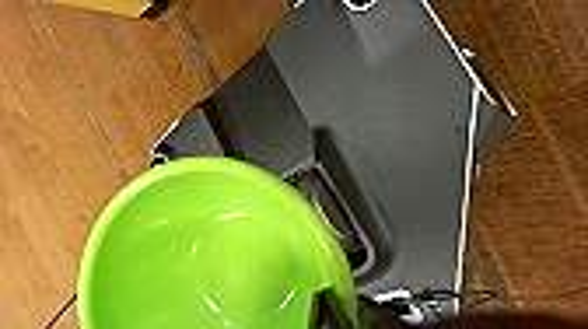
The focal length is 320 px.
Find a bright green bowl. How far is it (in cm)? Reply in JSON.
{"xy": [211, 253], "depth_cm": 16.5}
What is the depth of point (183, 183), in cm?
14.5
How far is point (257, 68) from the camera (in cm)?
59.4
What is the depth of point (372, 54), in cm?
43.9
